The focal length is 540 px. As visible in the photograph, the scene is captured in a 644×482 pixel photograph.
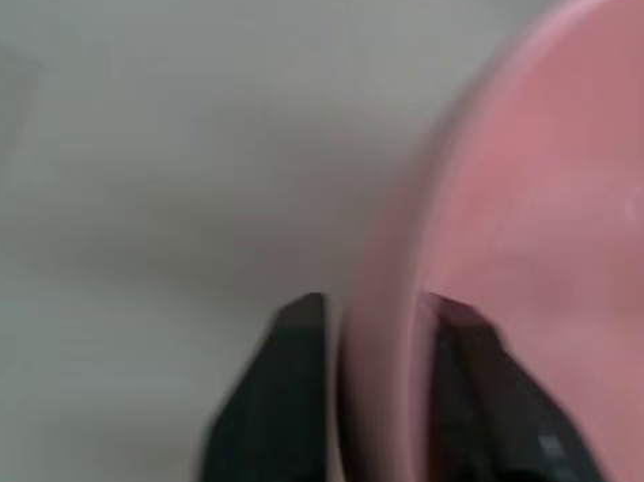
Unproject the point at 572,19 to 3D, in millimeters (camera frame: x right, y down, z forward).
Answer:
(38, -33, 81)

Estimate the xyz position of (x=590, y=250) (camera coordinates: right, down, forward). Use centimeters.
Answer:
(6.5, 0.2, 13.1)

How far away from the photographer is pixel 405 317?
0.073 m

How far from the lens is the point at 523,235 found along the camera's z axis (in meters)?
0.122

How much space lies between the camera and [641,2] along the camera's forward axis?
0.271ft

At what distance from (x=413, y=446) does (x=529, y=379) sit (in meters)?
0.017

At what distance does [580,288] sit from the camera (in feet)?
0.440

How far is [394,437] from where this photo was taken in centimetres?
6.7

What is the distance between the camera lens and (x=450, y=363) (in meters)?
0.068

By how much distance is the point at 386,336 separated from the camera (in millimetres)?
73

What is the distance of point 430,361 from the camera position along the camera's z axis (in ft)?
0.227

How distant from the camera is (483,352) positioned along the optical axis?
6.8 cm

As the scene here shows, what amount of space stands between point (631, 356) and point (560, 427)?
94 millimetres

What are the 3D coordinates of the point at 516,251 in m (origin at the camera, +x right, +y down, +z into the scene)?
(0.045, 0.003, 0.124)

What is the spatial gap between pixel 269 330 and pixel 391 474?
0.024 m
